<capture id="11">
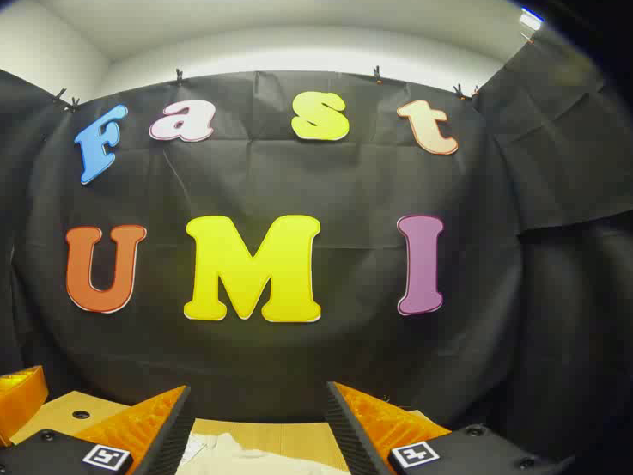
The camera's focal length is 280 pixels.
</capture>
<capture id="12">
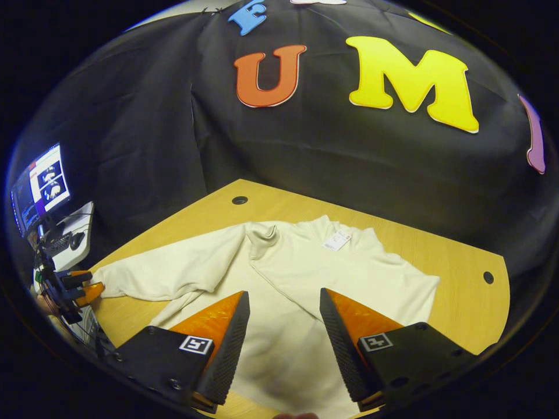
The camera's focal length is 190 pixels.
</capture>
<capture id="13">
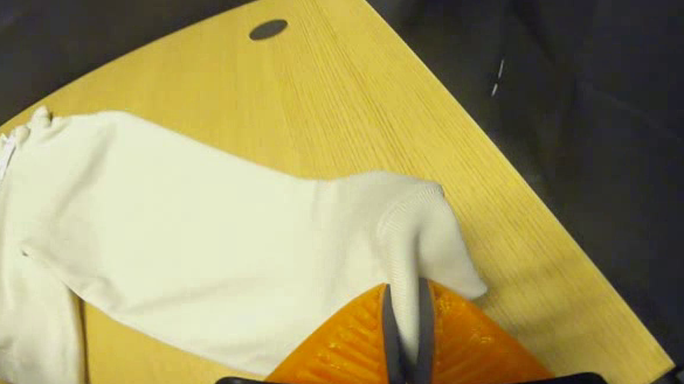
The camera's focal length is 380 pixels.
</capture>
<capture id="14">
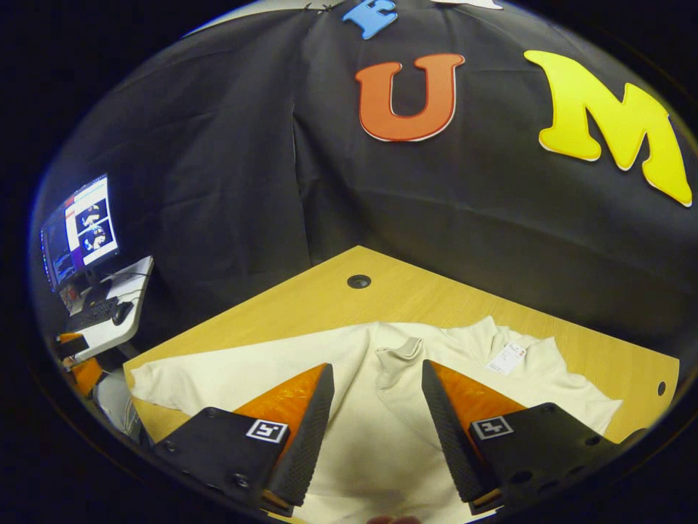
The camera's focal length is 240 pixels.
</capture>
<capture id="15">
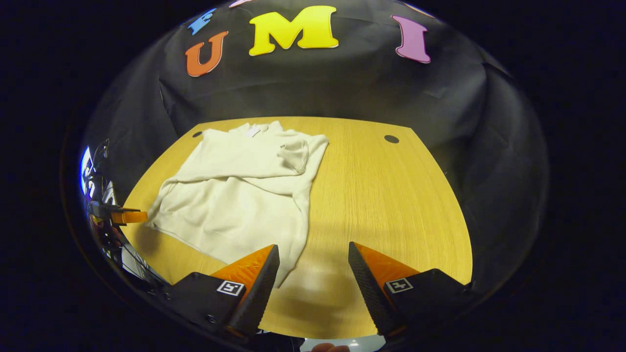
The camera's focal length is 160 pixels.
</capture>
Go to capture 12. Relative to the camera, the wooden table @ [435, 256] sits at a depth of 0.354 m.
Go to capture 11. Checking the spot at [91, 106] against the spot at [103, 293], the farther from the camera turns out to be the spot at [91, 106].
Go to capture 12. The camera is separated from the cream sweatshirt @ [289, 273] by 0.359 m.
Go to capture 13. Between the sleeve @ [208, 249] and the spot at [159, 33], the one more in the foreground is the sleeve @ [208, 249].
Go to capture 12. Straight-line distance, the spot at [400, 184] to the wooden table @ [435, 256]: 0.252 m.
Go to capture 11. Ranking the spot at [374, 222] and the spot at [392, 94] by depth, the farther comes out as the spot at [392, 94].
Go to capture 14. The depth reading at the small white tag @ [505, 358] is 0.280 m.
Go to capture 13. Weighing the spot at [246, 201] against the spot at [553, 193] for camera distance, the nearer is the spot at [246, 201].
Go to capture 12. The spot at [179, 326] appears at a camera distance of 0.079 m.
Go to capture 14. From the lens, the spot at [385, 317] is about 0.430 m away.
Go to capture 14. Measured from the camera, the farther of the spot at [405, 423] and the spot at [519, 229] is the spot at [519, 229].
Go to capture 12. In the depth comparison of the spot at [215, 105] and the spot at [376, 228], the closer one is the spot at [376, 228].
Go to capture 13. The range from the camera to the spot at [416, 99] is 0.305 m.
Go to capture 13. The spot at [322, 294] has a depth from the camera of 0.218 m.
